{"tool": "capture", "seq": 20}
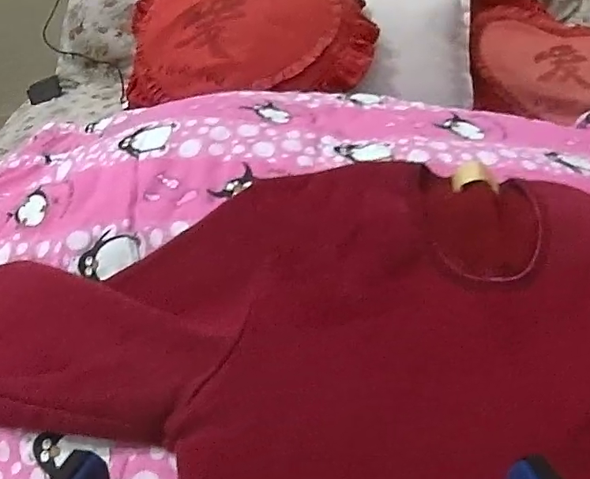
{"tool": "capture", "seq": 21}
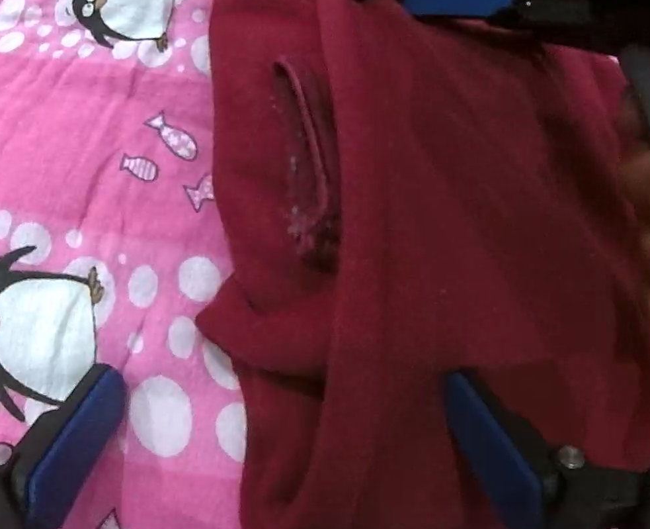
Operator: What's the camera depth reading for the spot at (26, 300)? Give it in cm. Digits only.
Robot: 9.5
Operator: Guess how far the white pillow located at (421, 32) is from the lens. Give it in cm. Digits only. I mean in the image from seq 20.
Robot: 76.3
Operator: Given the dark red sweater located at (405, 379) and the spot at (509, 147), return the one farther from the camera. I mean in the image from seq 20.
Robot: spot at (509, 147)
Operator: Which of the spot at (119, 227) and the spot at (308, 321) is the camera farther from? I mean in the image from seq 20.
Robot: spot at (119, 227)
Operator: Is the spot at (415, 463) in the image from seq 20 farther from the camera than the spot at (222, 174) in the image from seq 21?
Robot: yes
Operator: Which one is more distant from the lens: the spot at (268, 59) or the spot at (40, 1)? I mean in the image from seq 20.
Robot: spot at (40, 1)
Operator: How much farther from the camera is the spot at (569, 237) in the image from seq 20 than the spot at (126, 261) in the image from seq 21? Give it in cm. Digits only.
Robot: 17.9
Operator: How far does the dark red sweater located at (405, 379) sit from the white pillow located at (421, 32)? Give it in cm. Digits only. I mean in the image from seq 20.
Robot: 69.8
